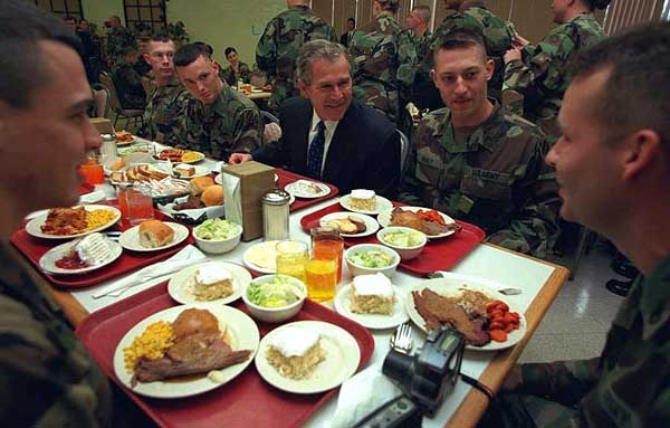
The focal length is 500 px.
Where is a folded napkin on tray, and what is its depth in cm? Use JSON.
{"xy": [154, 272], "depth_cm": 97.9}
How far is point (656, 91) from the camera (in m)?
0.620
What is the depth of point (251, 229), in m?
1.137
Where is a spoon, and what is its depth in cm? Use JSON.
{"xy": [499, 291], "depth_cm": 95.2}
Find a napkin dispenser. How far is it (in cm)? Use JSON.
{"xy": [247, 195], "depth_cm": 111.1}
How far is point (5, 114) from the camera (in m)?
0.618
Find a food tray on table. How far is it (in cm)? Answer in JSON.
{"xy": [96, 275], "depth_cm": 98.4}
